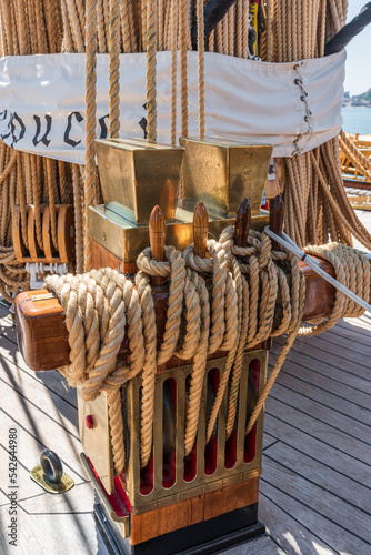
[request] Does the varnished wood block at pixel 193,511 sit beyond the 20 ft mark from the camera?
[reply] No
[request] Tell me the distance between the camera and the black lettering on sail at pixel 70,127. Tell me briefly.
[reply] Somewhere near 10.2 ft.
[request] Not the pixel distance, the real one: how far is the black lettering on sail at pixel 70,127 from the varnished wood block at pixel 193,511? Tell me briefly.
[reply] 5.6 ft
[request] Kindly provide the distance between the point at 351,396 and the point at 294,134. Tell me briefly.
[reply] Straight line: 3.7 ft.
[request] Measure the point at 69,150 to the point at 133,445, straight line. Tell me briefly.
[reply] Roughly 5.4 ft.
